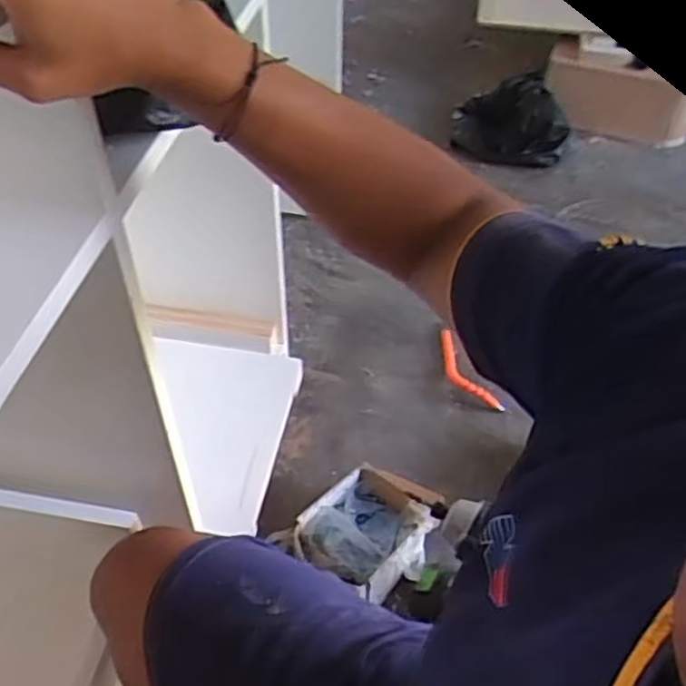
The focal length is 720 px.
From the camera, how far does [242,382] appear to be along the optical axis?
103.6 cm

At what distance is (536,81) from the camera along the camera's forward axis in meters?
1.692

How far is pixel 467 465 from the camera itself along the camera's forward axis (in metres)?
1.120

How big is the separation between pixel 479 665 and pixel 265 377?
806 millimetres

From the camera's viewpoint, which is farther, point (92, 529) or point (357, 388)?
point (357, 388)

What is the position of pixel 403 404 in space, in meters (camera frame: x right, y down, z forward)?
(0.099, 0.100, 1.188)

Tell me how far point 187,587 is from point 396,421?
600mm

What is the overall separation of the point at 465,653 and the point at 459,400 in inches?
36.15

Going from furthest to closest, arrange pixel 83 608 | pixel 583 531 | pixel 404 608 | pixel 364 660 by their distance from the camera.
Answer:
pixel 404 608, pixel 83 608, pixel 364 660, pixel 583 531

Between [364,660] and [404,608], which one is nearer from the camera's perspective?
[364,660]

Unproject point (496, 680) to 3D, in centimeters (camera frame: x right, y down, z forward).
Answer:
(5.7, 12.4, 26.7)

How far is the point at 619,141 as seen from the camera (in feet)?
5.712

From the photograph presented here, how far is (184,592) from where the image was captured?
2.005ft

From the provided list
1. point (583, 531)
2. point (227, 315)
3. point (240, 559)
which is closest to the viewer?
point (583, 531)

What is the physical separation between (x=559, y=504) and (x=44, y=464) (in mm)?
693

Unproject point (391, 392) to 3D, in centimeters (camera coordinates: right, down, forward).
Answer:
(8.1, 8.2, 120.4)

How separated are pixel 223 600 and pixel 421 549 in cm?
42.9

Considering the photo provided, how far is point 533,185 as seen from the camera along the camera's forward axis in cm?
161.7

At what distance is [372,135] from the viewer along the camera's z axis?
431 millimetres

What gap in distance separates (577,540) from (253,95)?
0.932 feet

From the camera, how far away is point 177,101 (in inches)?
16.20

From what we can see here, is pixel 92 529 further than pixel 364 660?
Yes

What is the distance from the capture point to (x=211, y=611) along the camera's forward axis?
1.959ft
